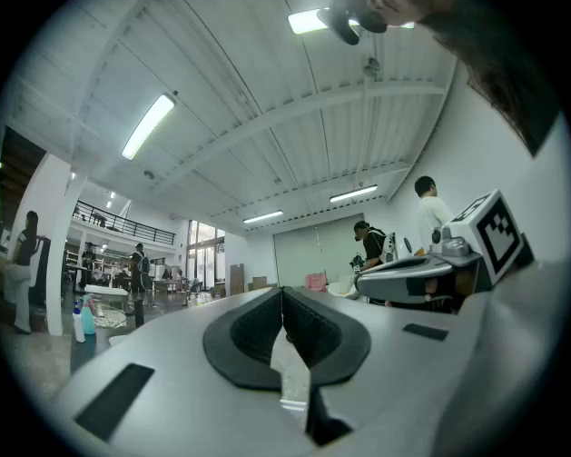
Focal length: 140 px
sensor-to-spot at pixel x=297, y=247 distance	4.94 meters
the spot at pixel x=199, y=141 observed depth	1.53 meters
range to the spot at pixel x=222, y=189	2.72 meters
the spot at pixel x=191, y=270 camera distance	5.20 meters
farther from viewpoint the spot at pixel x=166, y=203 vs the spot at pixel x=314, y=279	the spot at pixel x=314, y=279
the spot at pixel x=255, y=227 z-depth	5.31 meters
